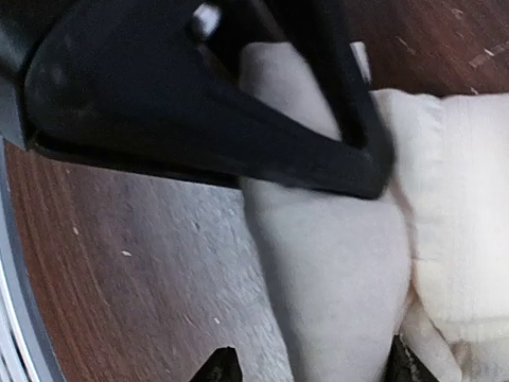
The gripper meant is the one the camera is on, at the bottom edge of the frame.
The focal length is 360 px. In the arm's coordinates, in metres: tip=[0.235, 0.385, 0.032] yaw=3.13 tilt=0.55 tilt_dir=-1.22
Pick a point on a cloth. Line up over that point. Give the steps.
Cloth: pixel (462, 260)
Where the gripper would land: (312, 365)
Offset right in the image: about 0.043 m
Offset up in the image: about 0.028 m
Image right, in the arm's axes = (cos(yaw), sin(yaw)) = (cos(3.13), sin(3.13)) = (-1.000, 0.012)
Image up, in the arm's axes = (-sin(yaw), cos(yaw)) = (-0.012, -1.000)
Move = offset right * image right + offset up * image up = 0.043 * (-1.000, 0.012) + 0.028 * (-0.012, -1.000) = (-0.043, -0.027) m
New position = tip + move = (0.235, 0.385) + (-0.043, -0.027) = (0.192, 0.358) m
Length of the move = sqrt((-0.043)^2 + (-0.027)^2) = 0.051 m
Lined up before moving (within 0.02 m)? 0.051 >= 0.02, so no
